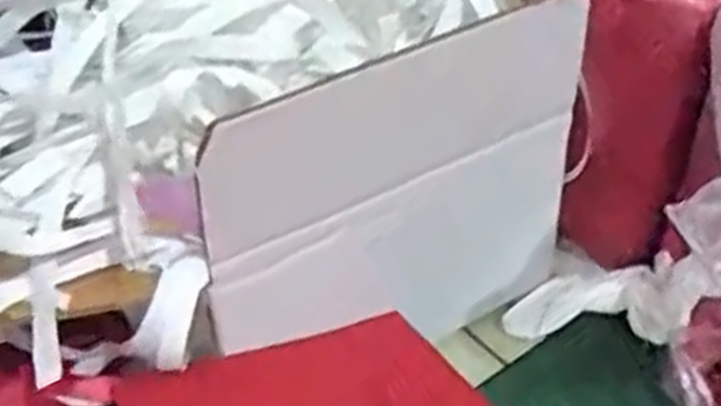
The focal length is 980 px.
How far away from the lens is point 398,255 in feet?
1.468

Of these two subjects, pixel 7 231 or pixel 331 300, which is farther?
pixel 331 300

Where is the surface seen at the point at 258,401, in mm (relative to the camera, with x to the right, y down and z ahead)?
(-40, 79, 391)

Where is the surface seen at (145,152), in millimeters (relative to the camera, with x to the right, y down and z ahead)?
(-81, -19, 371)

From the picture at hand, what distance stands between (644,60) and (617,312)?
129 millimetres

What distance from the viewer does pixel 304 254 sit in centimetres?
41.3

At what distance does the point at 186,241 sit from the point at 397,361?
10.9cm

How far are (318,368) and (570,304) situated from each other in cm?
15.7

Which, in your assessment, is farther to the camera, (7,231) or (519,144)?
(519,144)

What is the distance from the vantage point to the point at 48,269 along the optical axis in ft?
1.153

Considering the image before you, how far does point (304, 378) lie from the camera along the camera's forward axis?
0.412m

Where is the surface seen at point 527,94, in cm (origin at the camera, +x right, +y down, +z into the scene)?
(7.4, -4.8, 42.7)

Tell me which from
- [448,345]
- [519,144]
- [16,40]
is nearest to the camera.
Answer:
[16,40]

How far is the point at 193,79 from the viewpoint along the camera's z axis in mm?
331

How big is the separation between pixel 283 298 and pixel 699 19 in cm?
23.8

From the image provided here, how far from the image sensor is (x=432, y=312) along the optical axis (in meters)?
0.483

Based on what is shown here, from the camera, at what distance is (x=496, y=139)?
1.425 ft

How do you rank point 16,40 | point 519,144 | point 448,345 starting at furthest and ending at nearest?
point 448,345, point 519,144, point 16,40

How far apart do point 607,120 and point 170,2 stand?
0.782 ft

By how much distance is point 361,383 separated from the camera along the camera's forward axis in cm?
41.4

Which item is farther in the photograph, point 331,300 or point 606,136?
point 606,136

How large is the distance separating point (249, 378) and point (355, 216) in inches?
3.14

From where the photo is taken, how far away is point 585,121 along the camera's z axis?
0.490 metres
